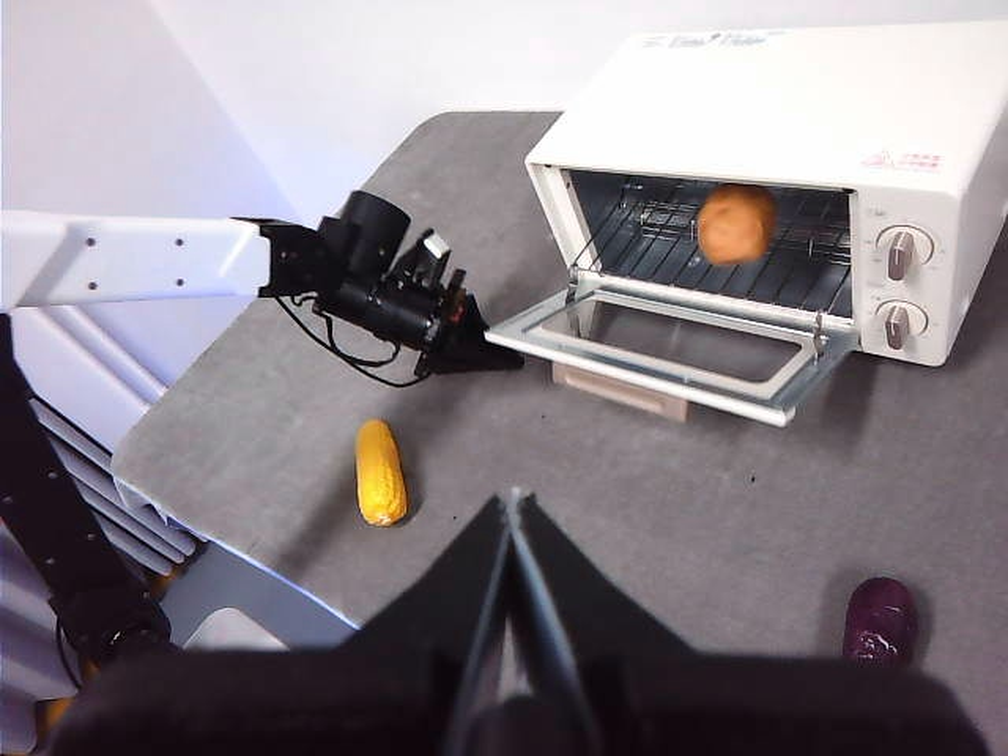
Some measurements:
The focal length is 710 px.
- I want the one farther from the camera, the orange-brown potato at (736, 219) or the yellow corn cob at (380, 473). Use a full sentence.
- In terms of distance to the camera, between the orange-brown potato at (736, 219) and the yellow corn cob at (380, 473) the larger belongs to the yellow corn cob.
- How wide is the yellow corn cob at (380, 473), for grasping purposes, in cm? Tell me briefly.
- The yellow corn cob at (380, 473) is approximately 4cm in width.
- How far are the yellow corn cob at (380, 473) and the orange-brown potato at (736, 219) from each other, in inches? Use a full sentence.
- The distance from the yellow corn cob at (380, 473) to the orange-brown potato at (736, 219) is 16in.
